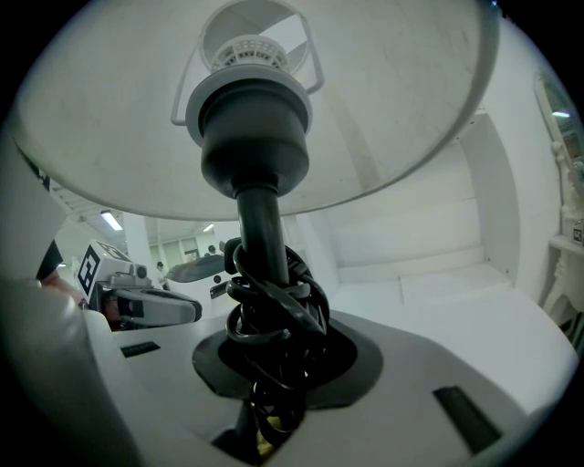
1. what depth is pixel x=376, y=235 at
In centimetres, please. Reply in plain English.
Looking through the camera, pixel x=376, y=235 is about 54.8 centimetres away.
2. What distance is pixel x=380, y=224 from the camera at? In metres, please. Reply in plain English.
In this image, the depth of pixel x=380, y=224 is roughly 0.530 metres.
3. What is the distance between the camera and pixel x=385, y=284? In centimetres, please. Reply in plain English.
Seen from the camera, pixel x=385, y=284 lies at a depth of 50.4 centimetres.
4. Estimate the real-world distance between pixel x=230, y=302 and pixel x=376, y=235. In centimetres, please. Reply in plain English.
The real-world distance between pixel x=230, y=302 and pixel x=376, y=235 is approximately 94.9 centimetres.
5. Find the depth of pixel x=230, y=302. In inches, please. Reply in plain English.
In camera coordinates, pixel x=230, y=302 has a depth of 32.7 inches.
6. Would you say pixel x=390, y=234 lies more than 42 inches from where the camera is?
no
